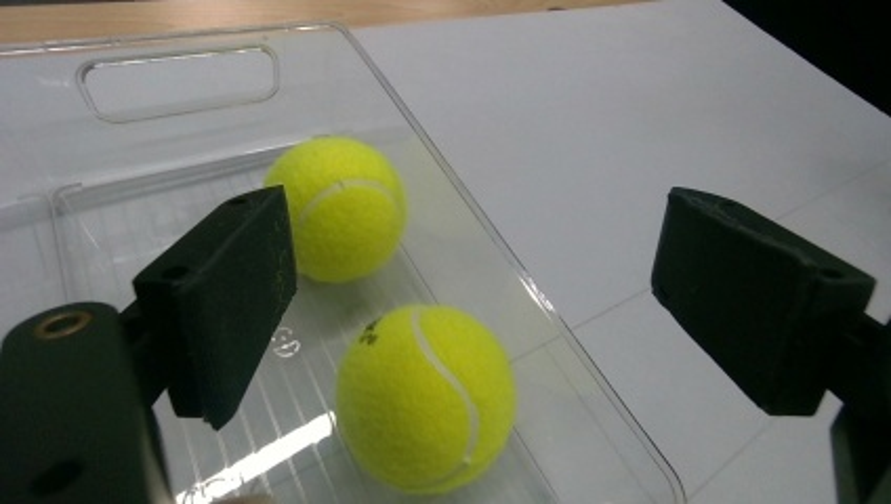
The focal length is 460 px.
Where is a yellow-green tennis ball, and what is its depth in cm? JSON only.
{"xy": [425, 379], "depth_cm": 14.6}
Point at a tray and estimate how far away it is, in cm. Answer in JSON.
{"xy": [257, 89], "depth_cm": 30.7}
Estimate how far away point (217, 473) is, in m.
0.172
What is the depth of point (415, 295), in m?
0.235
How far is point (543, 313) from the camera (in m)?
0.249
